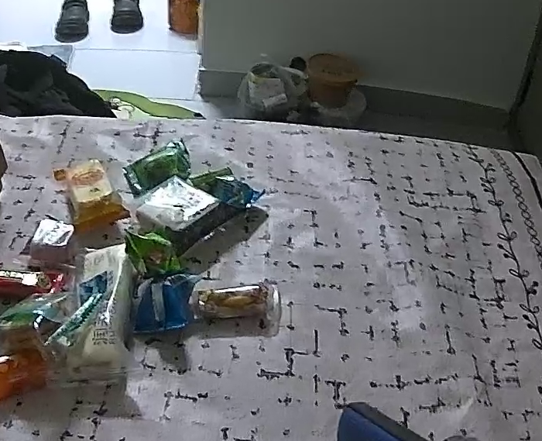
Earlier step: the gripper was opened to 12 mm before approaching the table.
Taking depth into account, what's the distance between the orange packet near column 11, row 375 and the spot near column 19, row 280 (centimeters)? 9 centimeters
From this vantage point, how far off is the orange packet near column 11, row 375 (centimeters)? 34 centimeters
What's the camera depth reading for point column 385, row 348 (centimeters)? 41 centimeters
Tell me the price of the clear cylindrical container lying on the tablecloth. Can't tell from the photo
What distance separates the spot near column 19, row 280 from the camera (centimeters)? 41 centimeters
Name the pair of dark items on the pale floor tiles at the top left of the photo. A pair of shoes
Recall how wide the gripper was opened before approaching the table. The gripper was opened to 12 mm.
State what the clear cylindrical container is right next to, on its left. A blue packet
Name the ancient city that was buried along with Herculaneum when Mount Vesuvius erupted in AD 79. The city was Pompeii.
